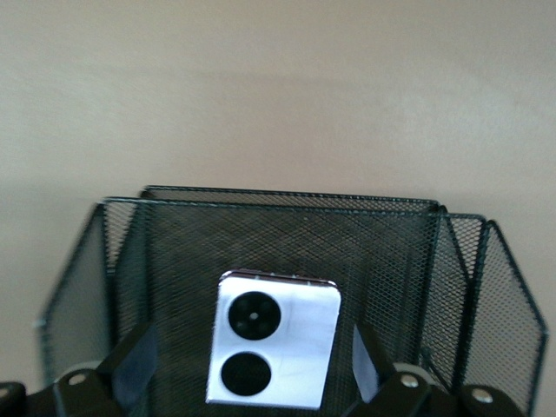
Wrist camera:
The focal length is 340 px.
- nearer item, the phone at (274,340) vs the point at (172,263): The phone at (274,340)
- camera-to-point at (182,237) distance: 27 centimeters
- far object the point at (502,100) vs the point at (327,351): The point at (502,100)
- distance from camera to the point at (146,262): 27 centimeters
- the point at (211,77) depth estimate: 25 centimeters
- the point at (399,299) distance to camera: 29 centimeters
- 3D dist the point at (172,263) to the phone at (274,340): 12 centimeters
